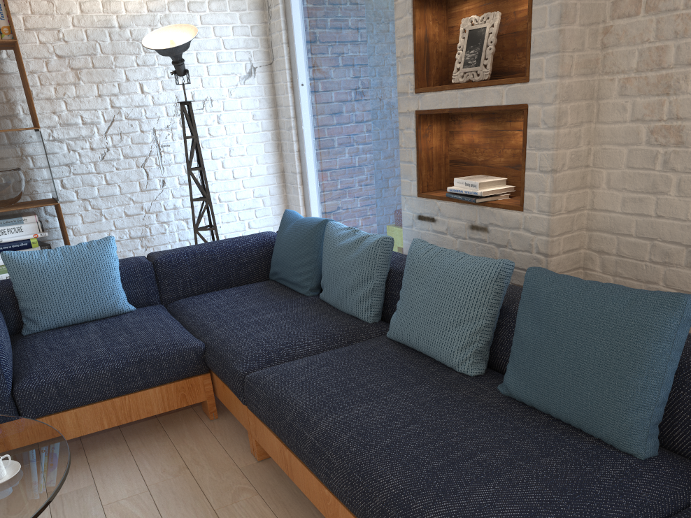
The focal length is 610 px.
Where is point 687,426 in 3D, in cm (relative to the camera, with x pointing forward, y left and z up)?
(153, -88, -43)

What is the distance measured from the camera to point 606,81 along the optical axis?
2.20 meters

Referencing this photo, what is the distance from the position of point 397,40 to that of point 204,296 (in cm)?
157

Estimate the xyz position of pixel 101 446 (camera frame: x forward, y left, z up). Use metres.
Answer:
(2.62, 1.10, -0.83)

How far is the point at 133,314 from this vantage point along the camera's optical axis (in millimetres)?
3104

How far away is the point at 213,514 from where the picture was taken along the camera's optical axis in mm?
2062

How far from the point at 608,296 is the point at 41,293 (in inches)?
99.4

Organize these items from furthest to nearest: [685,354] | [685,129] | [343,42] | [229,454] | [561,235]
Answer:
1. [343,42]
2. [229,454]
3. [561,235]
4. [685,129]
5. [685,354]

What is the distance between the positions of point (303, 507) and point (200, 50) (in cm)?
324

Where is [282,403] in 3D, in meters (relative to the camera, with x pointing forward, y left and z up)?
(2.05, 0.22, -0.49)

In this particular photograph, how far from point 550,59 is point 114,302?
2.23 meters

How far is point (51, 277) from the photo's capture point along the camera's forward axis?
296cm

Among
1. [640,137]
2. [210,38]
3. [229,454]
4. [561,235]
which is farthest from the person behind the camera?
[210,38]

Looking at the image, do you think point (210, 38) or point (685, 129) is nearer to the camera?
point (685, 129)

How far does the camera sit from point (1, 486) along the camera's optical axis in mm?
1611

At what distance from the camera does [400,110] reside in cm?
297

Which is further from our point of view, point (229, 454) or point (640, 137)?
point (229, 454)

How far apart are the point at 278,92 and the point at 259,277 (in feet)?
5.02

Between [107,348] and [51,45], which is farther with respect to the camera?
[51,45]

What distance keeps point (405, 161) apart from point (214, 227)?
1.58 metres

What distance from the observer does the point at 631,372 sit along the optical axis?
1523 mm

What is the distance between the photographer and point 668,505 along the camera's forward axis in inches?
54.5

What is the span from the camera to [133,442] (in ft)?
8.65
